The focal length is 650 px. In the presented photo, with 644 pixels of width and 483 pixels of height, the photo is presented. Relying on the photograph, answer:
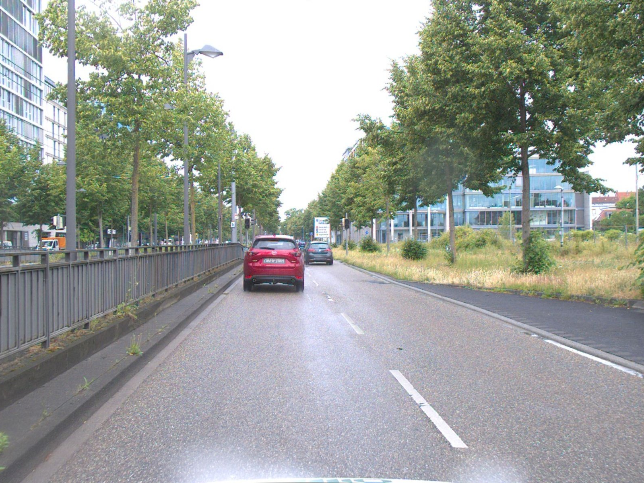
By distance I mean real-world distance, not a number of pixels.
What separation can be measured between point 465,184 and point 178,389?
88.2 ft

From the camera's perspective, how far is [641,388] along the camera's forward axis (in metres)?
6.99

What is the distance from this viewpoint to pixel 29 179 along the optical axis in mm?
59678

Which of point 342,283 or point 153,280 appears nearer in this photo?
point 153,280

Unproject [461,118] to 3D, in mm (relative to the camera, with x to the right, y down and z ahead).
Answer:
(4608, -3868, 21498)

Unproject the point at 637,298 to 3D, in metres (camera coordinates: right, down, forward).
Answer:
(6.62, 1.14, 13.81)

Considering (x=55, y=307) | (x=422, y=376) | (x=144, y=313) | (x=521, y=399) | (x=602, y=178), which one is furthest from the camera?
(x=602, y=178)

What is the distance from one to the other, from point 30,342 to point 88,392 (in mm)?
728

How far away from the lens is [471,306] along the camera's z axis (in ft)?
49.3

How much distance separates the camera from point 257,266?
1839cm

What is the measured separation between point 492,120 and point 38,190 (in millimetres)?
60753

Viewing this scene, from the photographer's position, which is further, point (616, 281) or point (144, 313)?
point (616, 281)

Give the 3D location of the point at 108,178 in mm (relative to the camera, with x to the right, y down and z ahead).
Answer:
(-17025, -4803, 51488)

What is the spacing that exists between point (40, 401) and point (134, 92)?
741cm

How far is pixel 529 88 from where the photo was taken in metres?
25.0

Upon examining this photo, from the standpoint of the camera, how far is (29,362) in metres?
5.99

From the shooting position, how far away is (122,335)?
8977 millimetres

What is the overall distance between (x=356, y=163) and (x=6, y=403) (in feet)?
194

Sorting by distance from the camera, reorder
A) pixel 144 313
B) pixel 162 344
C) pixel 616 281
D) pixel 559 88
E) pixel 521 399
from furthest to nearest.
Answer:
pixel 559 88 > pixel 616 281 > pixel 144 313 > pixel 162 344 > pixel 521 399

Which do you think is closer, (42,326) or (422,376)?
(42,326)

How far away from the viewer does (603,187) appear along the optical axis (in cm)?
2332

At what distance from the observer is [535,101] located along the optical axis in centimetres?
2415

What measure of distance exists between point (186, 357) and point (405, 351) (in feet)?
9.86
